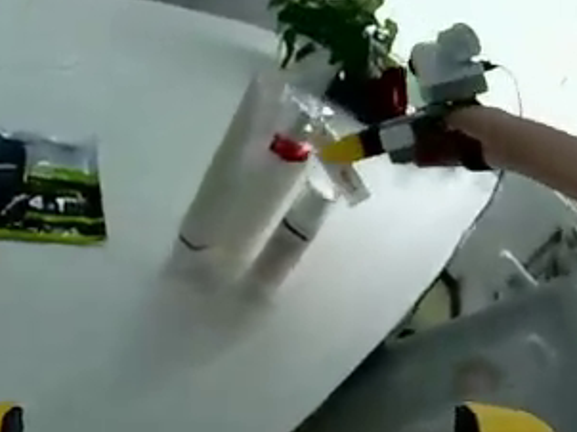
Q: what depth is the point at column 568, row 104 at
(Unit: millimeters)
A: 1906
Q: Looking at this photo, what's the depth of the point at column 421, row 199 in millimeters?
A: 835
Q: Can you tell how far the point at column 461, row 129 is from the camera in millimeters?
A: 353
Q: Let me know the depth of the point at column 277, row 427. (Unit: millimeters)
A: 268
